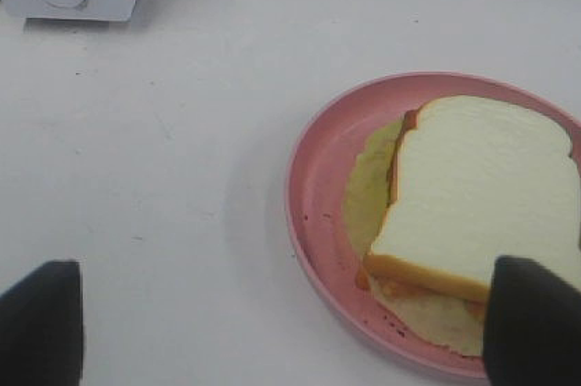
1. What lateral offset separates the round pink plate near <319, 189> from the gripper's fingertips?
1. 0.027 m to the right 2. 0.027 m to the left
1. 0.027 m to the right
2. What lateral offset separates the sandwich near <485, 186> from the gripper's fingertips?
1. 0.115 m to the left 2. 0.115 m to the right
2. 0.115 m to the right
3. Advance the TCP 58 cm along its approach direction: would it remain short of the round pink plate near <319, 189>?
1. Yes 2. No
2. No
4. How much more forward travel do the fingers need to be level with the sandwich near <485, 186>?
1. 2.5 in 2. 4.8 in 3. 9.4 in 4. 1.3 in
3. 9.4 in
